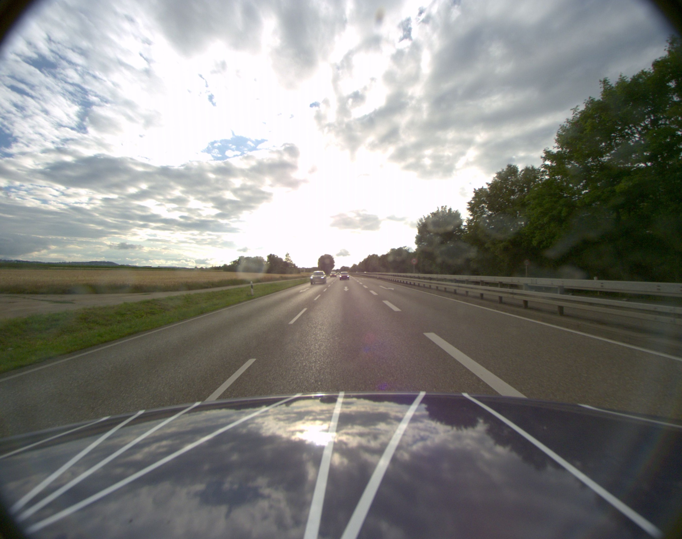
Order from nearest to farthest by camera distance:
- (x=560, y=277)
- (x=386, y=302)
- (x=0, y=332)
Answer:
1. (x=0, y=332)
2. (x=386, y=302)
3. (x=560, y=277)

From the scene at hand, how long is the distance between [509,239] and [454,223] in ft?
62.4

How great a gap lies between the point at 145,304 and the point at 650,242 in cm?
3274

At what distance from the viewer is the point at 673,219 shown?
12062 millimetres

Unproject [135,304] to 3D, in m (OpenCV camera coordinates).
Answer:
(-10.55, 1.64, 12.18)

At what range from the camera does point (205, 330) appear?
730cm

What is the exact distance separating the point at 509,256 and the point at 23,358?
30528 mm

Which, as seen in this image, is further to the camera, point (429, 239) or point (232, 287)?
point (429, 239)

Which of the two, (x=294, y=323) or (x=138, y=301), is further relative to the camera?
(x=138, y=301)

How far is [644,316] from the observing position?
15.1 ft

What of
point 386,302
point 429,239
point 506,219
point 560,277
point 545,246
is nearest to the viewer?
point 386,302

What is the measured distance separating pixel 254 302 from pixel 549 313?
43.1 ft

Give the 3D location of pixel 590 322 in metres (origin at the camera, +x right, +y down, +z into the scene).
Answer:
(7.00, 1.41, 6.75)

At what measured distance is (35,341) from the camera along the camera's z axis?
23.1 feet

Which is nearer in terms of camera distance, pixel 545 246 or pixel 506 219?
pixel 545 246

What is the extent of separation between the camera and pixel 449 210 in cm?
4399

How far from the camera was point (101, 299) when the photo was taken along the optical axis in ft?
47.7

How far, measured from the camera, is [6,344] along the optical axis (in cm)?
660

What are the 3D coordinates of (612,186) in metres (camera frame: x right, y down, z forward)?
(16.56, -5.20, 14.67)

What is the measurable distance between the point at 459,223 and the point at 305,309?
34.4m

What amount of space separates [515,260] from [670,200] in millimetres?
16510

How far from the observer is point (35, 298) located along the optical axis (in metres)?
14.2

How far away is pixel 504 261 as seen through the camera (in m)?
25.6
